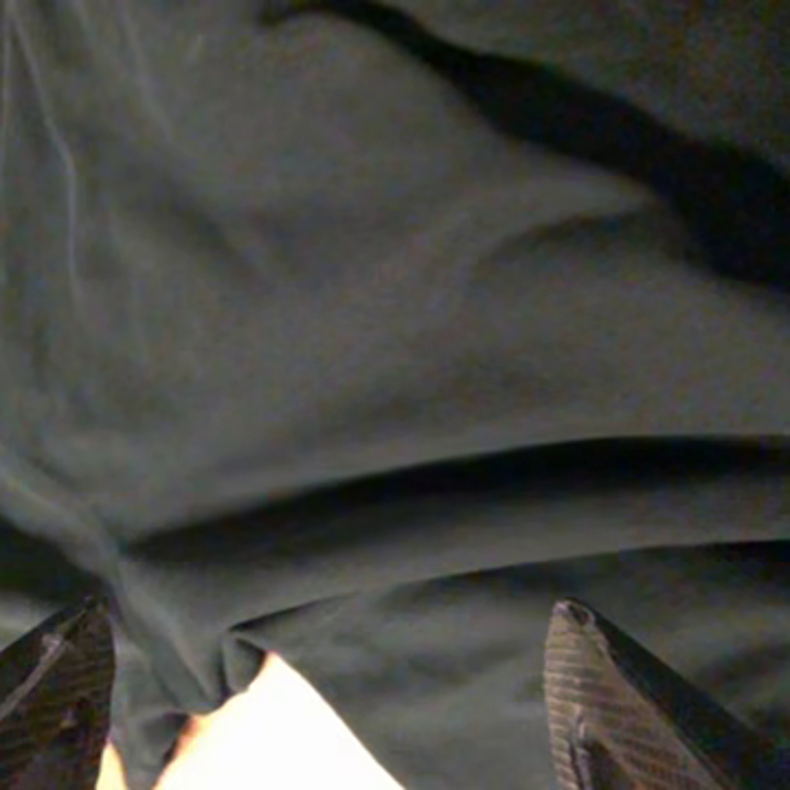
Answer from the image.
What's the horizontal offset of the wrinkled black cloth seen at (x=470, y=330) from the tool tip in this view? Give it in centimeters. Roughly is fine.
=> right by 4
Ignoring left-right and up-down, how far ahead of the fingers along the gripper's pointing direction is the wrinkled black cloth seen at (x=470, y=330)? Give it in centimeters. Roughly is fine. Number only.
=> 12
